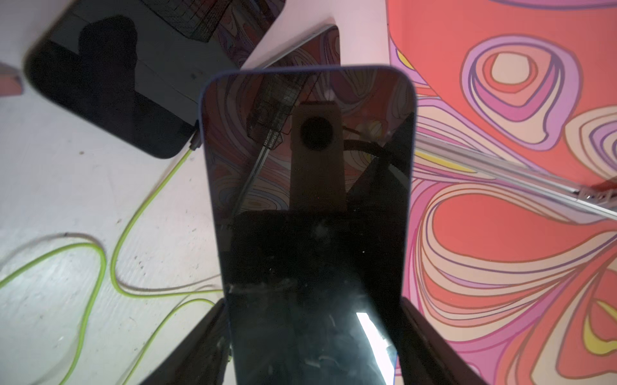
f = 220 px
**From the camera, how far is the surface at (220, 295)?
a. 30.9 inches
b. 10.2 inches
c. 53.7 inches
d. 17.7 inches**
b

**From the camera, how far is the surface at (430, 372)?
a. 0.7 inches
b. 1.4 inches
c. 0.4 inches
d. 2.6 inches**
d

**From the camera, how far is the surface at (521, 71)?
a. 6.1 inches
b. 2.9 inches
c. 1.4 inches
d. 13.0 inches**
d

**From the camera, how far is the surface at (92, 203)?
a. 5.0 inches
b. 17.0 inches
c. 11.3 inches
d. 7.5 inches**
a

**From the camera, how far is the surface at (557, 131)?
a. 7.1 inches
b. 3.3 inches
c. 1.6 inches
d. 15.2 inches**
d

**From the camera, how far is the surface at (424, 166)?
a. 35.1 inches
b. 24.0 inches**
b

